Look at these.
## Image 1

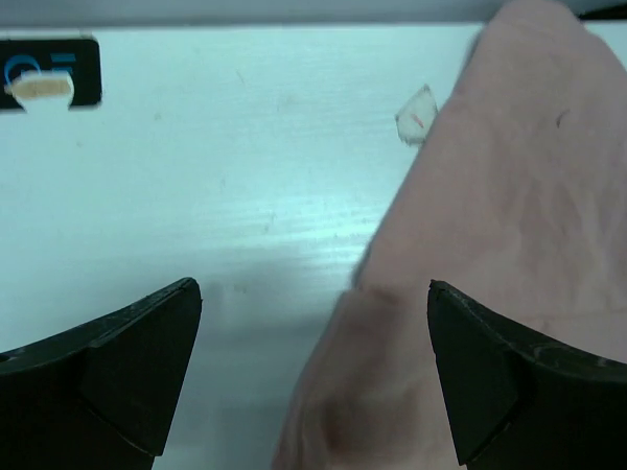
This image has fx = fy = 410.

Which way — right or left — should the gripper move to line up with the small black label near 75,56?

left

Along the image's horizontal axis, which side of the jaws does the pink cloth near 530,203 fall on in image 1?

right

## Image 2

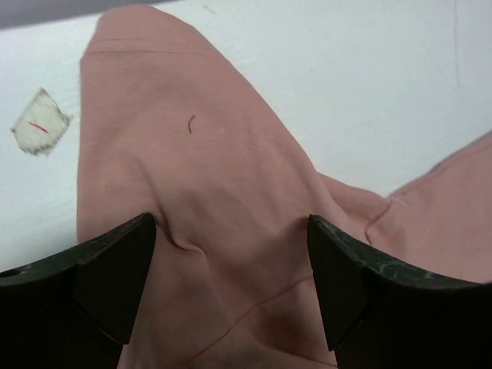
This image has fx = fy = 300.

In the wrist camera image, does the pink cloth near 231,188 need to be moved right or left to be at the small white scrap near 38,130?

left

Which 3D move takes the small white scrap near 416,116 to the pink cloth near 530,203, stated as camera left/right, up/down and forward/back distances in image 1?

61 mm right, 44 mm down, 4 mm forward

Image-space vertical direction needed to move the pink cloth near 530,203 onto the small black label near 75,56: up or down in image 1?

up

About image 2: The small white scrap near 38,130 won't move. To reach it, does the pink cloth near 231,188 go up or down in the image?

up

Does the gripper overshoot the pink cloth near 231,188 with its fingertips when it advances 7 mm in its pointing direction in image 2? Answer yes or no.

no

